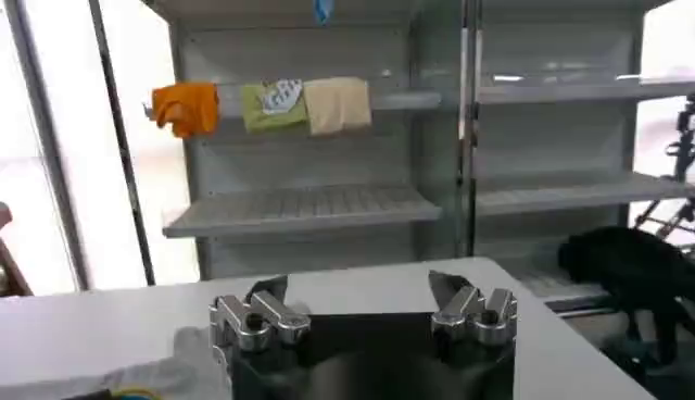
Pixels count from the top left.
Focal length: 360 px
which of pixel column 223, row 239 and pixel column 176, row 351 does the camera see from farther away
pixel column 223, row 239

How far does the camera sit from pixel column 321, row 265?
5.2 feet

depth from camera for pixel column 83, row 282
5.9 feet

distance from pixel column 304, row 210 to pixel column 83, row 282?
4.5 feet

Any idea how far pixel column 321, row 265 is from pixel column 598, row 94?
4.0 feet

